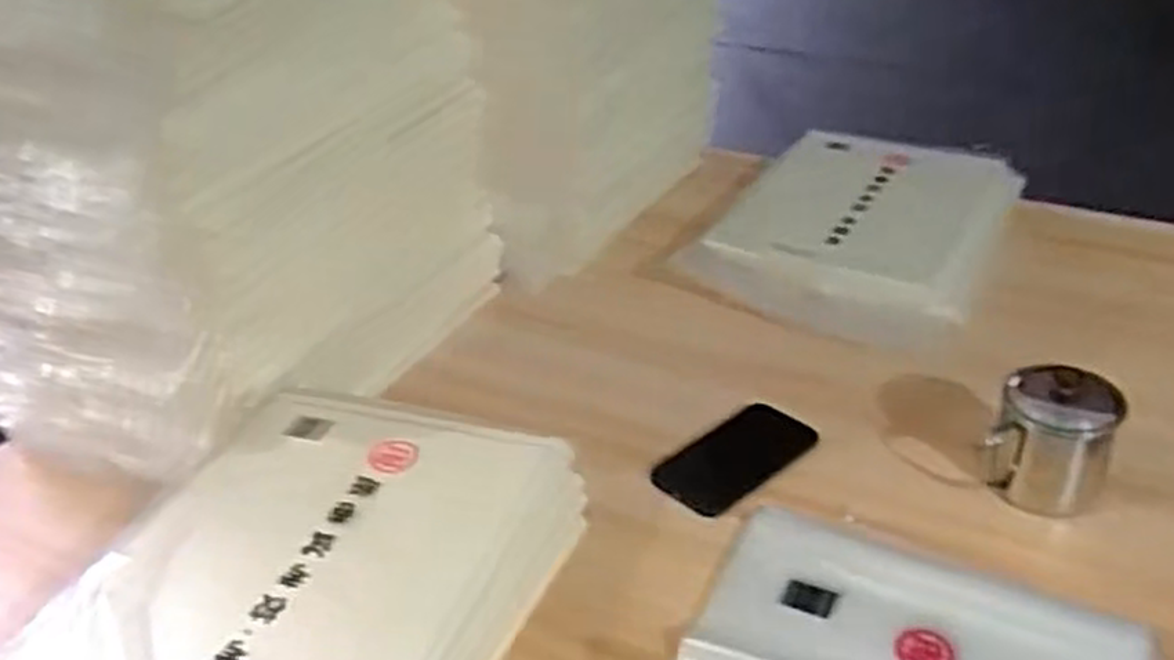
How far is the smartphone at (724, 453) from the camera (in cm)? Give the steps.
Edges: (672, 499), (795, 417)
Actual size across the view ≈ 13.1 cm
Size in pixels = √((795 - 672)² + (499 - 417)²) = 148 px
Focal length ≈ 1010 px
Distance = focal length · actual size / size in pixels = 1010 · 13.1 / 148 = 89.4 cm
